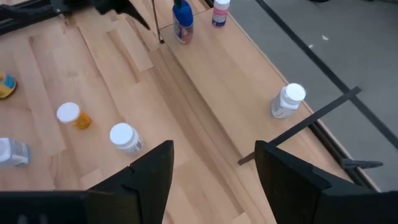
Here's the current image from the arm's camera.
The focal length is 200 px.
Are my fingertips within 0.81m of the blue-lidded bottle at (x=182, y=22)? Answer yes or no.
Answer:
yes
